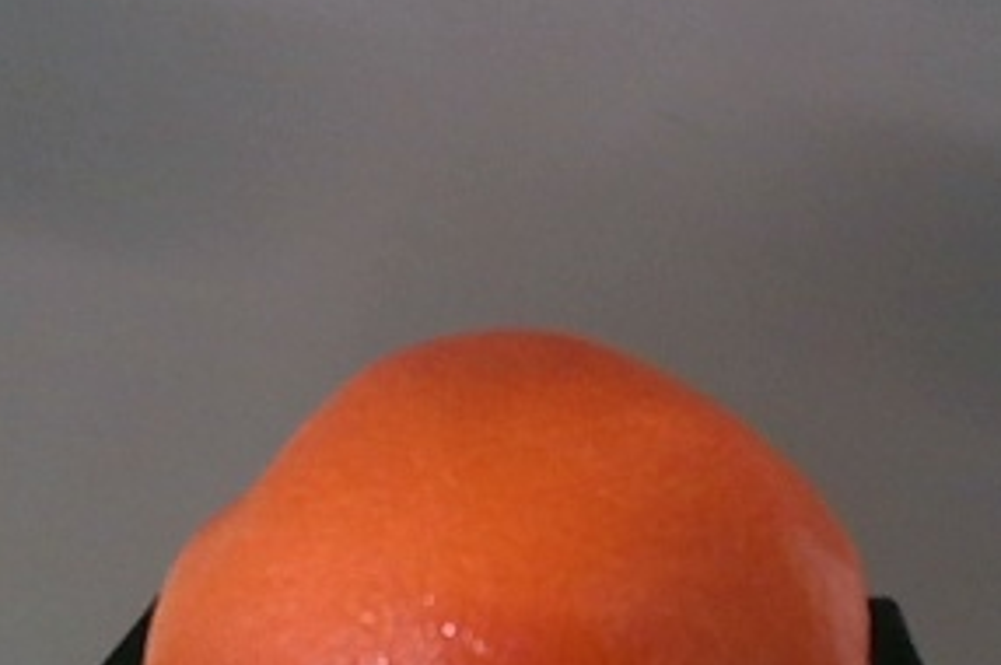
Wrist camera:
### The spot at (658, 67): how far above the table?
It's 0.0 cm up.

